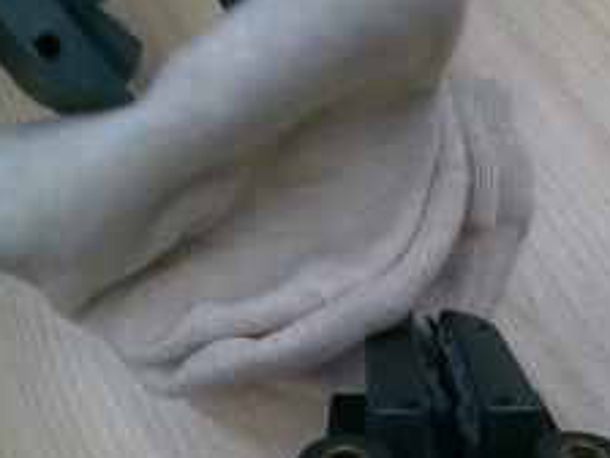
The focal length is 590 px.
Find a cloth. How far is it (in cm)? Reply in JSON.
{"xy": [232, 219], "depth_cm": 9.7}
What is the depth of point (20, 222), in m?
0.083
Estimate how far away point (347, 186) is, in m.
0.098
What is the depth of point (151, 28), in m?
0.150
